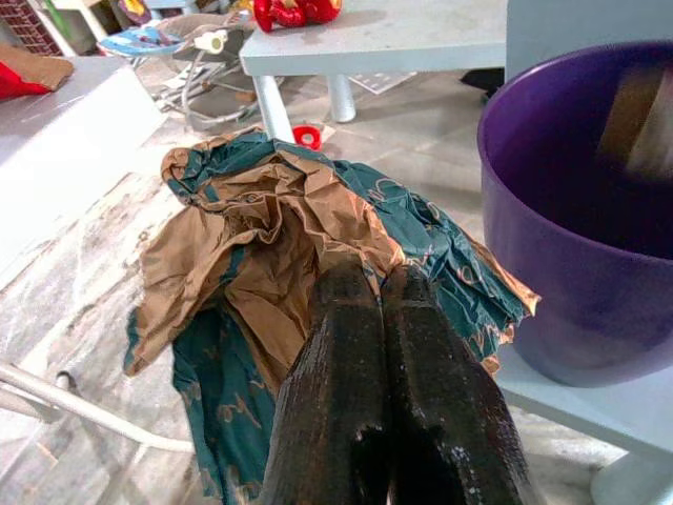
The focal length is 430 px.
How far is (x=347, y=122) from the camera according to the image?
1.479 metres

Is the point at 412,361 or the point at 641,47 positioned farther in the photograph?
the point at 641,47

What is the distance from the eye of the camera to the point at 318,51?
850 mm

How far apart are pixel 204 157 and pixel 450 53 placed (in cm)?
73.6

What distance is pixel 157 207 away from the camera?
1.397 m

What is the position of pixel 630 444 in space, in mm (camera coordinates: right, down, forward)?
(332, 219, 487)

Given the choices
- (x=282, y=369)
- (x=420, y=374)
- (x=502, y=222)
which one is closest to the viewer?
(x=420, y=374)

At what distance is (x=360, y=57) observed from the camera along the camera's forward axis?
82.1cm

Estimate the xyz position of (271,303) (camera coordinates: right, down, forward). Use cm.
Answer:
(-2.1, 1.6, 13.2)

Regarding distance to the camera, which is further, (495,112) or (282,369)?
(495,112)

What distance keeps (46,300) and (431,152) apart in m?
1.198

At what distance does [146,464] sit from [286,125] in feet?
2.628

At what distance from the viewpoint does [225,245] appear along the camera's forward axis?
12.4cm

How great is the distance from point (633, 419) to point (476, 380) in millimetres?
554

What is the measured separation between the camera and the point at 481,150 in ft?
1.200

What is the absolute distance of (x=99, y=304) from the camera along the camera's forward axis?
116.7 cm

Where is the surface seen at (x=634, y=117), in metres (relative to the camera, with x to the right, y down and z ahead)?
(0.311, -0.141, 0.449)

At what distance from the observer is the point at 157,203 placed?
1409 mm

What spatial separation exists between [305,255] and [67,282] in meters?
1.368

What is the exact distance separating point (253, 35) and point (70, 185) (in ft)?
2.685

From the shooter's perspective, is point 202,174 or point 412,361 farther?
point 202,174

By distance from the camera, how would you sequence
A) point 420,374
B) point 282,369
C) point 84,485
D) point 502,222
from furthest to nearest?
point 84,485 > point 502,222 > point 282,369 > point 420,374

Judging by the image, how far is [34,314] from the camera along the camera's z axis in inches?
46.94
